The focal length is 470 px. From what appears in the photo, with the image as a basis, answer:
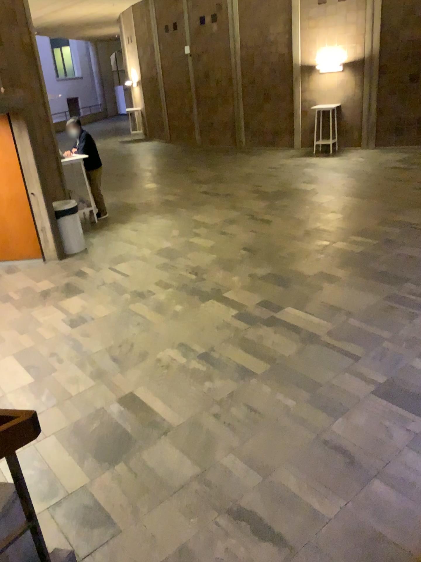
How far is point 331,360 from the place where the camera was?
3869 mm

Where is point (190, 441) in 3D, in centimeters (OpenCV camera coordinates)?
(-13, 113, 317)

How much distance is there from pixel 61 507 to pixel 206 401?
1227 millimetres

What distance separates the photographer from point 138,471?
9.71 feet

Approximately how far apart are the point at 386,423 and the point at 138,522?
1.72 meters

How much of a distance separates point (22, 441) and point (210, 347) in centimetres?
238

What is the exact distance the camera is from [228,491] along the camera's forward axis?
2.77 meters

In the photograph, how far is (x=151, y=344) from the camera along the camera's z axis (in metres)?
4.36

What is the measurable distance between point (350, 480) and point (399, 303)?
233 cm

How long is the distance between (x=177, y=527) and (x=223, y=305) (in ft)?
8.51

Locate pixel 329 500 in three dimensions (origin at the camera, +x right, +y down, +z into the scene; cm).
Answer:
(68, 128, 265)

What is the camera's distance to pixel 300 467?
113 inches

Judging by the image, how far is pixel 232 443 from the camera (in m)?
3.12

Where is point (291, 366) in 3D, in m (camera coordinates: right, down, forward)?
(0.68, 0.75, 3.84)

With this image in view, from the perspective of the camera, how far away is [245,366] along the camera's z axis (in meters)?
3.90

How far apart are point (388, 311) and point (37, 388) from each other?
3.26m

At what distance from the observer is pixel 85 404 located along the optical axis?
11.9ft

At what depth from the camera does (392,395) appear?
340 cm
